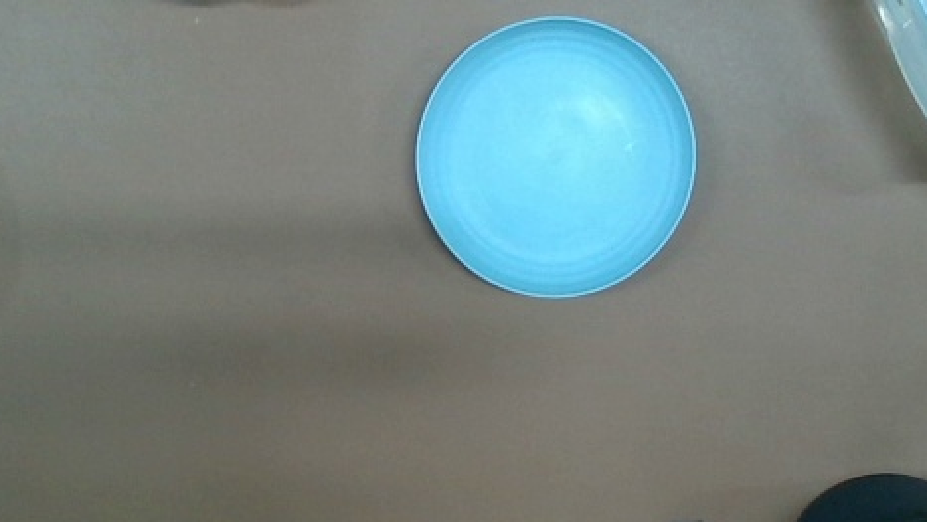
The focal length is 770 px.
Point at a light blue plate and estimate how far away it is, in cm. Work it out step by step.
Location: (556, 153)
Edge pixels: (556, 16), (556, 297)
Apparent size = 297 - 16 = 281 px
True size ≈ 20.2 cm
Depth = focal length * true size / apparent size = 770 * 20.2 / 281 = 55.4 cm
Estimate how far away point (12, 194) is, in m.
0.576
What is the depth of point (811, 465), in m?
0.604
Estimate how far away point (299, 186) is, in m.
0.573
